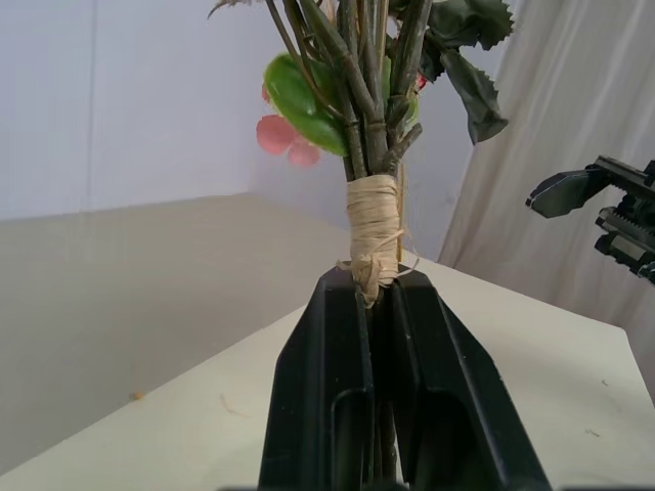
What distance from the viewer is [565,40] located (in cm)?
126.7

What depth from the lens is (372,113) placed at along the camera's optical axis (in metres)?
0.09

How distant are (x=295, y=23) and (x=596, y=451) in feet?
1.49

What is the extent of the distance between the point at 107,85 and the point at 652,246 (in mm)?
669

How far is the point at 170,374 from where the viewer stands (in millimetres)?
347

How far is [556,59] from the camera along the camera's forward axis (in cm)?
129.2

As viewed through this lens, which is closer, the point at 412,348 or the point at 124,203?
the point at 412,348

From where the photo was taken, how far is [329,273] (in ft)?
0.28

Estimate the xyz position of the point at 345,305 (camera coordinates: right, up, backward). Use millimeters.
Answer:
(3, -11, -74)

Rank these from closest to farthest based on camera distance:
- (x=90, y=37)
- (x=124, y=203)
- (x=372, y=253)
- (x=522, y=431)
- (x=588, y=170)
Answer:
1. (x=522, y=431)
2. (x=372, y=253)
3. (x=588, y=170)
4. (x=90, y=37)
5. (x=124, y=203)

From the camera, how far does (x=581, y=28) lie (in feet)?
4.07

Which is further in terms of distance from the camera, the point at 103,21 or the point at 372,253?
the point at 103,21

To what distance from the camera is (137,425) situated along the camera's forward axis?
291mm

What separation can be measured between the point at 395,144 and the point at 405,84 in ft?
0.05

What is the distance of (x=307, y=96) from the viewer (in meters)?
0.10

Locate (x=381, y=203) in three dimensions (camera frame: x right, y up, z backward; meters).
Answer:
(0.012, 0.009, -0.087)

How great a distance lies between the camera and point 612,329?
27.40 inches

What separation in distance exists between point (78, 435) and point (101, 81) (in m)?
0.50

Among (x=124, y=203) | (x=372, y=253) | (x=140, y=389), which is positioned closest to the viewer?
(x=372, y=253)

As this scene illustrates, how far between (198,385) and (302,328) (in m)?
0.31

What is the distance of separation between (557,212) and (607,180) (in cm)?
4.6

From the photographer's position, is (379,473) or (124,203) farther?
(124,203)

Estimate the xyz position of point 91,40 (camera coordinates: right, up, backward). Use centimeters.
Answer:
(-32.3, 28.4, -54.7)
